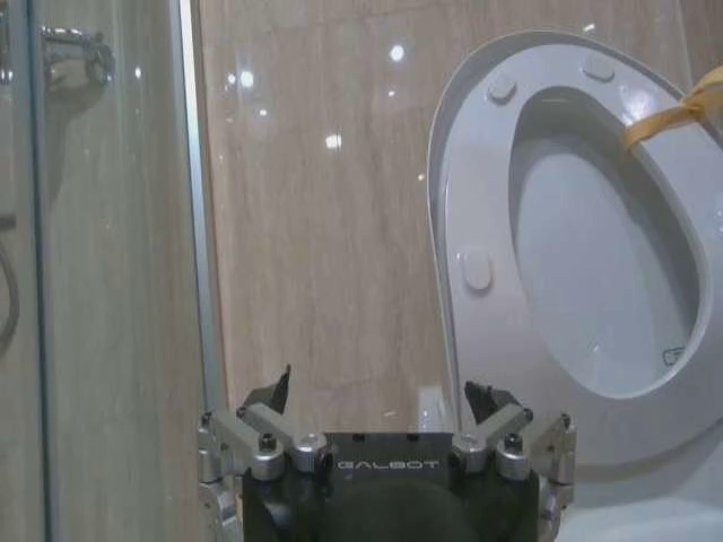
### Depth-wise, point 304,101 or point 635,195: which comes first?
point 635,195

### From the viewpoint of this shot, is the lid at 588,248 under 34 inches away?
yep

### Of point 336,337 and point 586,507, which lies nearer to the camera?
point 586,507

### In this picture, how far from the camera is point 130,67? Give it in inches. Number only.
31.0

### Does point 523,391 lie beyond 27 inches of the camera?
nope

